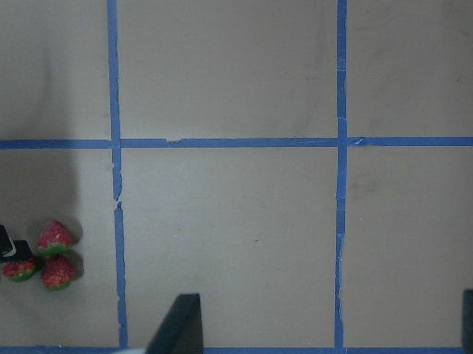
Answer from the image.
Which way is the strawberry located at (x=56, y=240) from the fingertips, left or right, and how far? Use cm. Something like 26.6 centimetres left.
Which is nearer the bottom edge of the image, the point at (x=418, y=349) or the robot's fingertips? The point at (x=418, y=349) is closer to the bottom edge than the robot's fingertips.
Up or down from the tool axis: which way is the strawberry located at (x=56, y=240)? It's down.
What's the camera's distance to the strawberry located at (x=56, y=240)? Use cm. Approximately 44.6 centimetres.
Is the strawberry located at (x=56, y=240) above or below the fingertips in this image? The strawberry located at (x=56, y=240) appears above the fingertips in the image.
